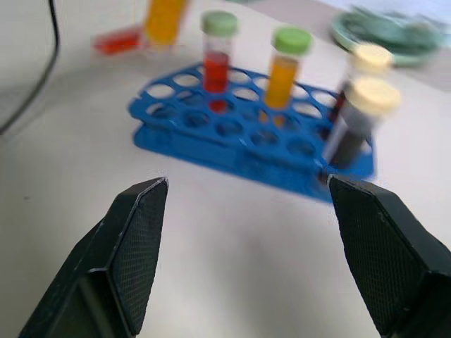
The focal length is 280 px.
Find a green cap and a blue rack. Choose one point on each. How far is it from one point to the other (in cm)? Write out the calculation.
Green cap: pixel (220, 24), depth ~ 24.9 cm
Blue rack: pixel (238, 141), depth ~ 25.4 cm
Difference across the image ~ 10.6 cm
Depth difference = 25.4 - 24.9 = 0.5 cm
Total distance = sqrt(difference across the image**2 + depth difference**2) = sqrt(10.6**2 + 0.5**2) = 10.6 cm
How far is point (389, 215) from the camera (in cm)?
6.8
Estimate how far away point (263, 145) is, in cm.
26.6
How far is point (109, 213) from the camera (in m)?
0.068
